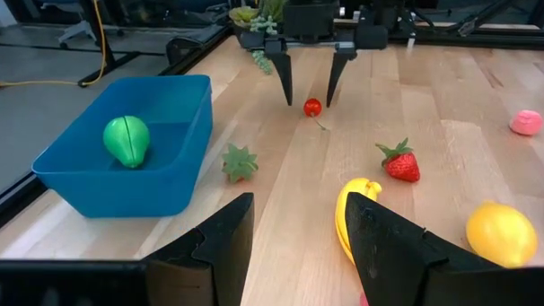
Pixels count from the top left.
the spot at pixel <428, 171> or the spot at pixel <21, 74> nearer camera	spot at pixel <428, 171>
the spot at pixel <95, 211> or the pepper at <126, 138> nearer camera	spot at pixel <95, 211>
the spot at pixel <451, 20> or the spot at pixel <364, 73> nearer camera	spot at pixel <364, 73>
the spot at pixel <399, 85> or the spot at pixel <80, 37> nearer camera	spot at pixel <399, 85>
direct distance the pepper at <126, 138>–the spot at pixel <80, 37> (inches)	160.1
true distance the spot at pixel <364, 73> to the spot at pixel <21, 74> (inches)	132.0
